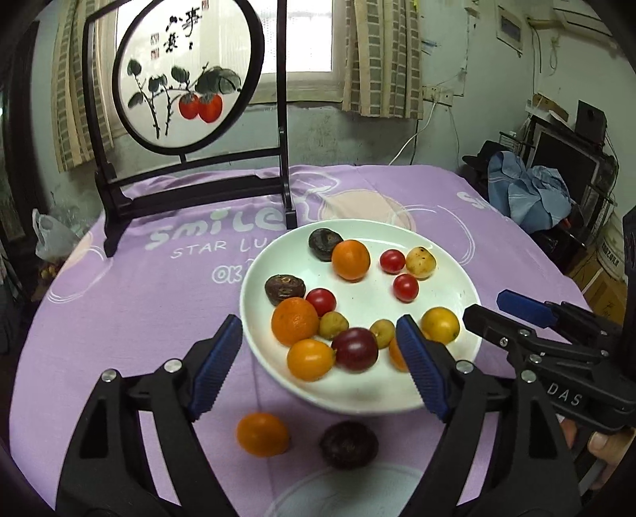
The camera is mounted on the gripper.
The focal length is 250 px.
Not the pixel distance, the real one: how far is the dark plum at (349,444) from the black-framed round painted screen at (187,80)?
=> ~45.7 cm
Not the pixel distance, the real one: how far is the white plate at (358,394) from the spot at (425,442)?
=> ~7.7 cm
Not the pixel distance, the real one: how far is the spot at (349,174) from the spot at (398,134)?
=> ~68.5 cm
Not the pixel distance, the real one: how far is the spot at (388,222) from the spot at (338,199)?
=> ~10.2 cm
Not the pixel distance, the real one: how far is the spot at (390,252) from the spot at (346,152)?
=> ~85.5 cm
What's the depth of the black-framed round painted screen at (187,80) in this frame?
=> ~25.1 cm
